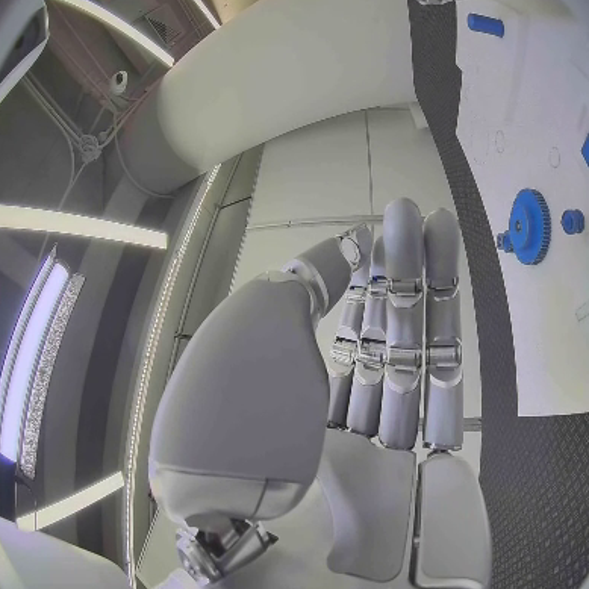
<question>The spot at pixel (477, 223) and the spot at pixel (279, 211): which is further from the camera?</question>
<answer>spot at pixel (279, 211)</answer>
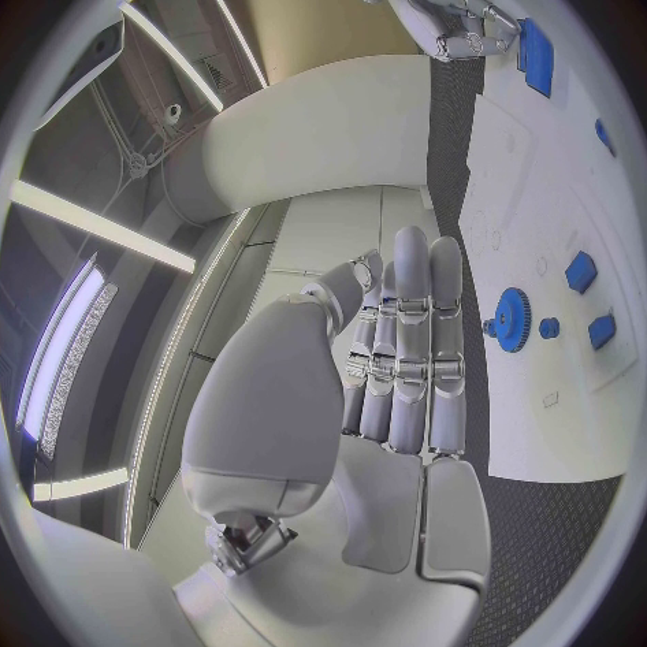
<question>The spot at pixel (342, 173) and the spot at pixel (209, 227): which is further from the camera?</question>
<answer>spot at pixel (209, 227)</answer>
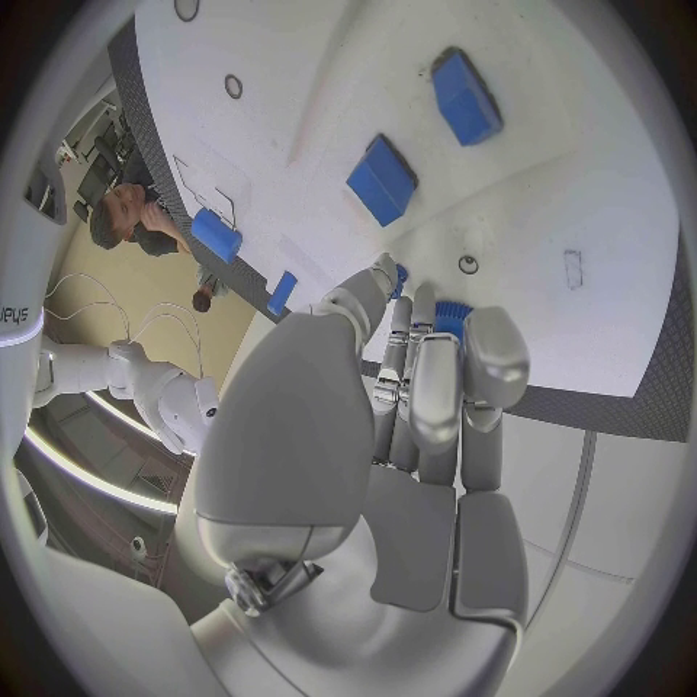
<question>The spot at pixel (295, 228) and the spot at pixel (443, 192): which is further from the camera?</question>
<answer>spot at pixel (295, 228)</answer>
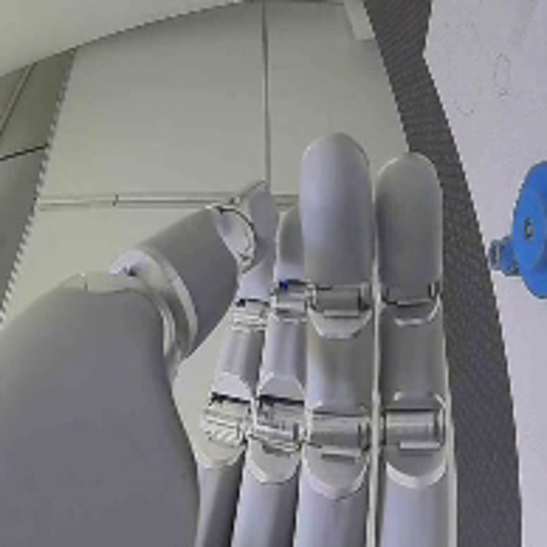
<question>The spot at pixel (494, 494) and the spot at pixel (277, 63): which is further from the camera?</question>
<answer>spot at pixel (277, 63)</answer>
